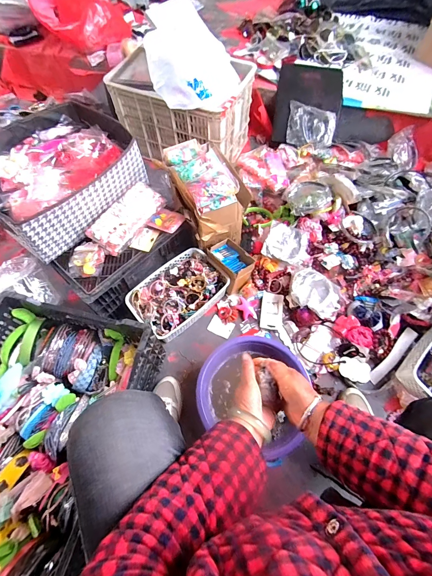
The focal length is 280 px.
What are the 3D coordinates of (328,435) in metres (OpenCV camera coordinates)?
(0.155, 0.203, 0.386)

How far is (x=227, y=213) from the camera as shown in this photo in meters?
0.830

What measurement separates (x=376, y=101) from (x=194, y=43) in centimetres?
83.4

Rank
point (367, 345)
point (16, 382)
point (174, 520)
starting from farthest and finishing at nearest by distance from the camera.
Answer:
point (367, 345) > point (16, 382) > point (174, 520)

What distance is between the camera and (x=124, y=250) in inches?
32.05

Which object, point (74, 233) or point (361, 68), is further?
point (361, 68)

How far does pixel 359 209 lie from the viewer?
1087 millimetres

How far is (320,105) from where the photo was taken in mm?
1198

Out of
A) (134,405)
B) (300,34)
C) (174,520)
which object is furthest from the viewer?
(300,34)

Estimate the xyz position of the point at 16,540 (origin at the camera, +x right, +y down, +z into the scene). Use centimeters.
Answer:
(-37.4, 47.4, 52.4)

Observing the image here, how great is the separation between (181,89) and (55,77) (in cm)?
108.1

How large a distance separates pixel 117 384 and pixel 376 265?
903mm

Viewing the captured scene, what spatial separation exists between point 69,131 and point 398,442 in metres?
1.070

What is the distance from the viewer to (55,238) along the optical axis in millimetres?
748

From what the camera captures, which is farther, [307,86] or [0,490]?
[307,86]

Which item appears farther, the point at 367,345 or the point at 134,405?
the point at 367,345

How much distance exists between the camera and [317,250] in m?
0.988

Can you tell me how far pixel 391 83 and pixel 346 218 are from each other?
815 mm

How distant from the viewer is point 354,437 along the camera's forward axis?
1.202 feet

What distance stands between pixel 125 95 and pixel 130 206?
57.2 cm

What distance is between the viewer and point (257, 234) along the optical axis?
1.033 meters

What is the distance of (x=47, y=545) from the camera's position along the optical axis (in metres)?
0.556

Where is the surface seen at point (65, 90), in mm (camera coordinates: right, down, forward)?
(-827, -1082, 1532)
